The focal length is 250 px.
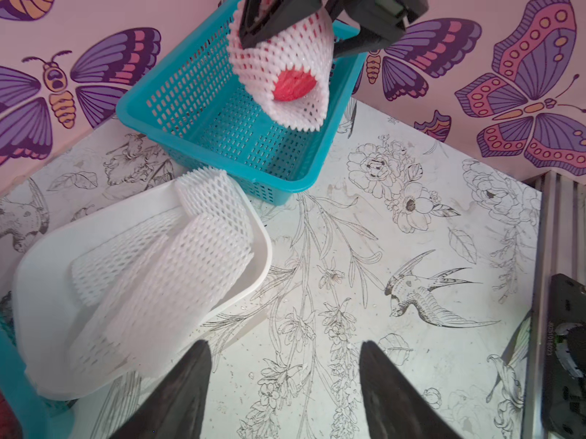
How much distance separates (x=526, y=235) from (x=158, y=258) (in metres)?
0.54

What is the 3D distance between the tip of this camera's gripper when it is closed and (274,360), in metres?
0.22

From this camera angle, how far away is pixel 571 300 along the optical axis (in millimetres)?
357

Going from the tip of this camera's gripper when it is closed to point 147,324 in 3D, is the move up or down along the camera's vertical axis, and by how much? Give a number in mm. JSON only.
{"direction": "down", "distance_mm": 34}

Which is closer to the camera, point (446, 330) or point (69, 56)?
point (446, 330)

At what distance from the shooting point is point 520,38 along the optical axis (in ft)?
1.20

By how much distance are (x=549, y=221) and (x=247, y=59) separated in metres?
0.54

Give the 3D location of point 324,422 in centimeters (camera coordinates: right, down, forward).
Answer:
(3.4, 20.6, 27.0)

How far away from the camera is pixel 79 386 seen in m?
0.21

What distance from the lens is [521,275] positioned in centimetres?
37.7

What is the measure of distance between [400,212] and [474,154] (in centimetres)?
27.2

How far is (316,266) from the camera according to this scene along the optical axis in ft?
1.13

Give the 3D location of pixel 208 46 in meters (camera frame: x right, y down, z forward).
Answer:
(-0.139, -0.266, 0.395)

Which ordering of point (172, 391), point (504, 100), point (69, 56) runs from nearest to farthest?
1. point (172, 391)
2. point (69, 56)
3. point (504, 100)

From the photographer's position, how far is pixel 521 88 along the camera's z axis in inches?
16.11

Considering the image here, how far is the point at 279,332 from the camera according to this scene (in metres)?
0.30

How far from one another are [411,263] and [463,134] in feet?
1.05

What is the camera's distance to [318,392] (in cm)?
28.1

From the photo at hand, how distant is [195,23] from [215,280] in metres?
0.53

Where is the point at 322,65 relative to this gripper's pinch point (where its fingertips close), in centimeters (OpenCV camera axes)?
(2.4, -15.7, 8.6)

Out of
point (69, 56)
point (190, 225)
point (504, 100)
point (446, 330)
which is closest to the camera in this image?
point (190, 225)

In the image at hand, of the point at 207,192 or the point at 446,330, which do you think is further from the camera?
the point at 446,330

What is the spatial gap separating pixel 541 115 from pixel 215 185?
54.1 cm

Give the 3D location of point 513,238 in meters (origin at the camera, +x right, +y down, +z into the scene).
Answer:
(0.353, 0.028, 0.404)

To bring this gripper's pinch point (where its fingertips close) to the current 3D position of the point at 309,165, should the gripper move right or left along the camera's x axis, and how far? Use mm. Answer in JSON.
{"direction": "right", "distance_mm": 22}

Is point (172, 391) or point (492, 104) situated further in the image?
point (492, 104)

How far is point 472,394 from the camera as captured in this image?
30.0cm
